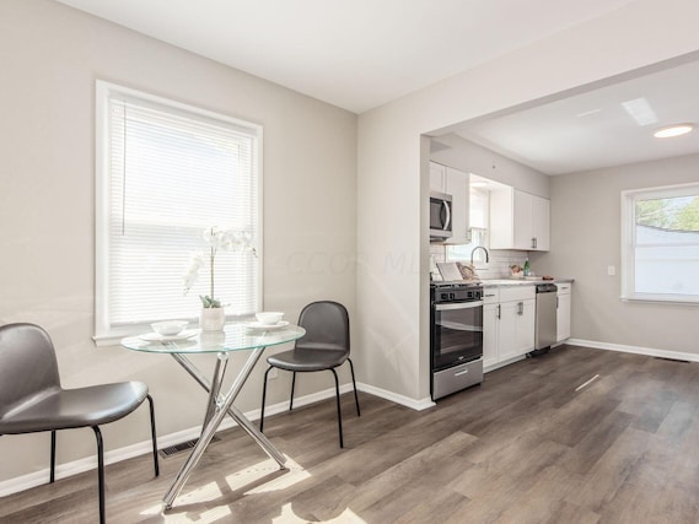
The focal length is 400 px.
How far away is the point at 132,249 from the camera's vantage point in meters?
2.48

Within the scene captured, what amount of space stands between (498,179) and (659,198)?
7.30 feet

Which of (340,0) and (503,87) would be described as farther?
(503,87)

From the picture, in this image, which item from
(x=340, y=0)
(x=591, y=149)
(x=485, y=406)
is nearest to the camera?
(x=340, y=0)

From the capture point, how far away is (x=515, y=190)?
5.15 meters

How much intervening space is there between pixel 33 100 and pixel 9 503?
202cm

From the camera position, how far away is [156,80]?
2571 mm

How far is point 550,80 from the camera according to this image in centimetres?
241

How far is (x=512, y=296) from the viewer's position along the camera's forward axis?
176 inches

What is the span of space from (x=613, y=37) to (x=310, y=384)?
315cm

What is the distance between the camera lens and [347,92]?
130 inches

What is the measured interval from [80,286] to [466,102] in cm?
275

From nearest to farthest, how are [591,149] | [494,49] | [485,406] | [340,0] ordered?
[340,0] < [494,49] < [485,406] < [591,149]

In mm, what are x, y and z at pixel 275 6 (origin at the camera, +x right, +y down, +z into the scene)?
(-406, -1417, 2233)

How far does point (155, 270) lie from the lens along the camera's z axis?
2.56 metres

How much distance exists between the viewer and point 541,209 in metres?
5.77

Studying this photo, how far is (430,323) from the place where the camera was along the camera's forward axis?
3.35m

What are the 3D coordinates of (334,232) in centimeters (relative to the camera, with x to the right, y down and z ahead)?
(-13, -26, 356)

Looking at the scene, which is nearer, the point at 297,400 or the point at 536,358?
the point at 297,400

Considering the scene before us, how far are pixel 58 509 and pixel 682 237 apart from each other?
254 inches

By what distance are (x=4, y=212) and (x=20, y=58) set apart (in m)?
0.80

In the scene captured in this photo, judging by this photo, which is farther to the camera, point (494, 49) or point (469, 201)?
point (469, 201)

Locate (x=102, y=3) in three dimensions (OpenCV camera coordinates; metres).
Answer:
(-1.34, -1.41, 2.23)
